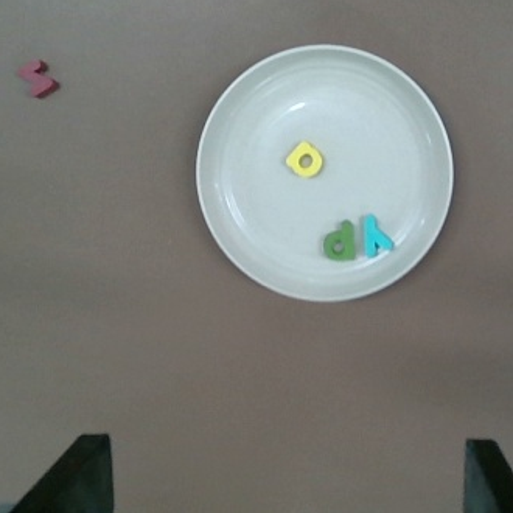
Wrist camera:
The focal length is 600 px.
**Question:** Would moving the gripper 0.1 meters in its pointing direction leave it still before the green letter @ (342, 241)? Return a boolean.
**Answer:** True

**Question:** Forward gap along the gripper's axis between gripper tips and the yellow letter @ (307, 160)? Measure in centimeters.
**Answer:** 33.0 centimeters from the fingertips.

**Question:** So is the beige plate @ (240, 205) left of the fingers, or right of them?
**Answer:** The beige plate @ (240, 205)? left.

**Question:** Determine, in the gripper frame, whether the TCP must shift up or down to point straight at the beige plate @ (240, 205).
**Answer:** For pointing at the beige plate @ (240, 205), the required vertical shift in the end effector's frame is up.

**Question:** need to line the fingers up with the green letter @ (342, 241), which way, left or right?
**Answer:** I'd say right.

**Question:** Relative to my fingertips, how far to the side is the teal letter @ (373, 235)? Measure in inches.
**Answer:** About 1.8 inches to the right.

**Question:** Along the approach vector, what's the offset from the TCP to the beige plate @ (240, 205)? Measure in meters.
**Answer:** 0.333 meters more.

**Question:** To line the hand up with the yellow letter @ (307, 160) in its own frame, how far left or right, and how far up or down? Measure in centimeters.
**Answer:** It's 0.7 centimeters to the left and 7.9 centimeters up in the gripper's frame.

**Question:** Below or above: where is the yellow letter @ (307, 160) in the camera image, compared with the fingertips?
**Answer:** The yellow letter @ (307, 160) appears above the fingertips in the camera image.

